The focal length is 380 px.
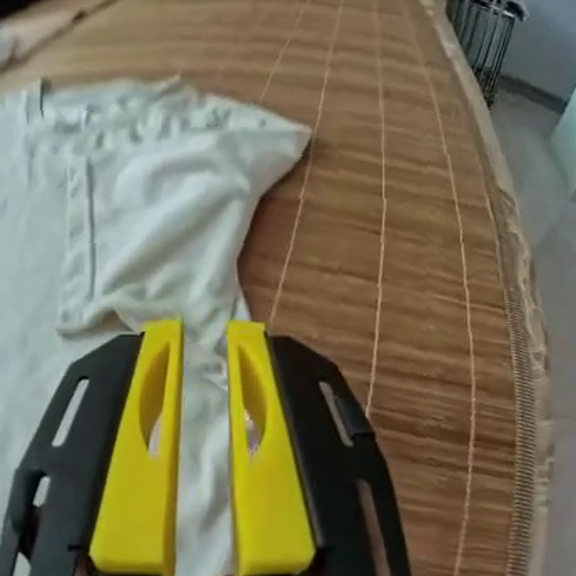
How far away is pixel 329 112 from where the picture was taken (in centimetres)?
38.4

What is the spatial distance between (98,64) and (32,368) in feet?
1.583

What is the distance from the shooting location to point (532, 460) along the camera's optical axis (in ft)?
0.633

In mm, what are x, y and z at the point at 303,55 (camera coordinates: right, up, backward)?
(32, 311, -476)

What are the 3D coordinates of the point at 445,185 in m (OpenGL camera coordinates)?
(0.140, 0.090, -0.326)

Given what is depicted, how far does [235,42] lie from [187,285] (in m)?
0.450

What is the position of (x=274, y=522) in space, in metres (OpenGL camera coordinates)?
(-0.001, -0.042, -0.061)

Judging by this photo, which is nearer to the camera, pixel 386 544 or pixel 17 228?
pixel 386 544

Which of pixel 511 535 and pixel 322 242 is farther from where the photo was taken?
pixel 322 242

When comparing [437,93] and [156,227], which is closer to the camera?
[156,227]

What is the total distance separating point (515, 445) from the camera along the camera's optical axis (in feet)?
0.649

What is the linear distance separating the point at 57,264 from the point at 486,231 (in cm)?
33.9

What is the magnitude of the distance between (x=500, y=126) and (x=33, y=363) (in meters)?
1.857

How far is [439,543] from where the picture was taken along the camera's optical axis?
165 mm

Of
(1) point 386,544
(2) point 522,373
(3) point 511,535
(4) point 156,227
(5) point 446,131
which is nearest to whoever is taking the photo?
(1) point 386,544

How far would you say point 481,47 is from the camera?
4.427ft

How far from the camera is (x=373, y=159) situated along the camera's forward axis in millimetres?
340

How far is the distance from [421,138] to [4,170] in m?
0.426

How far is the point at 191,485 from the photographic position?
6.56 inches

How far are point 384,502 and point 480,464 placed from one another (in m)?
0.162

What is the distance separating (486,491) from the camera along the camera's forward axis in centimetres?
18.2

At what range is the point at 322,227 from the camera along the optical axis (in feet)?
0.943

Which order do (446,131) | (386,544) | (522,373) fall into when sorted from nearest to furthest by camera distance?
(386,544), (522,373), (446,131)
